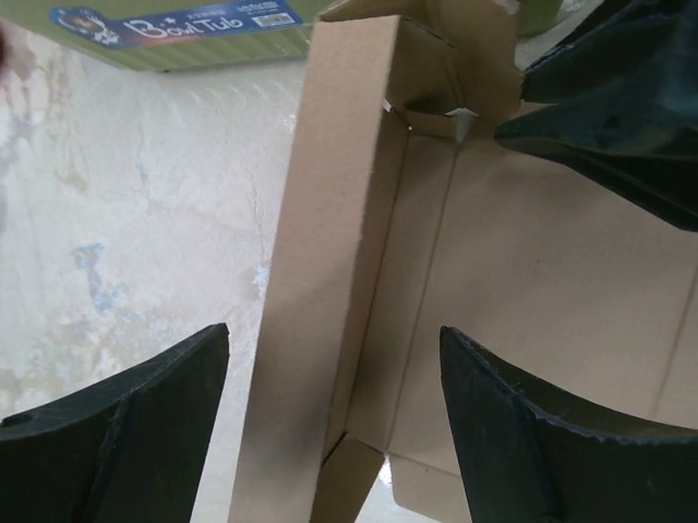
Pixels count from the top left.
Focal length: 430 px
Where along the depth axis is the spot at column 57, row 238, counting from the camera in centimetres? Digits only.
33.7

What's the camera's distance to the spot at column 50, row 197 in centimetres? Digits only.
33.7

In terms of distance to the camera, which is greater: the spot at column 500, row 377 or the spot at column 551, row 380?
spot at column 551, row 380

